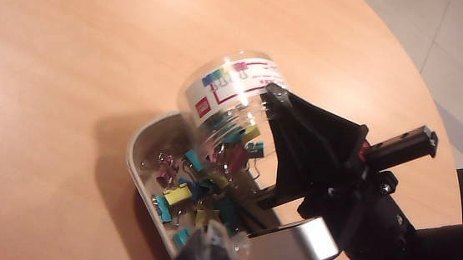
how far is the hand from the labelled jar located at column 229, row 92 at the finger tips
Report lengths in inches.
roughly 8.0 in

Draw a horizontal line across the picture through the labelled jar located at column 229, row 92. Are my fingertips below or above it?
The fingertips appear below the labelled jar located at column 229, row 92 in the picture.

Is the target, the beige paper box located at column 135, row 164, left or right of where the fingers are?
Left, no doubt.

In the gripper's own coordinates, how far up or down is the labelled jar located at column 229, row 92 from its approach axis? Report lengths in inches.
For the arm to point straight at the labelled jar located at column 229, row 92, its up/down shift in the tool frame is 2.6 in down.

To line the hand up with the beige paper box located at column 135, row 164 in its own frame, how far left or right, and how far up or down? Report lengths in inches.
Move the gripper 3.7 in left and 6.3 in down.

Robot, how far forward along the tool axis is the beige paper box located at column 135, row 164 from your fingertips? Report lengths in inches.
Around 8.6 in to go.

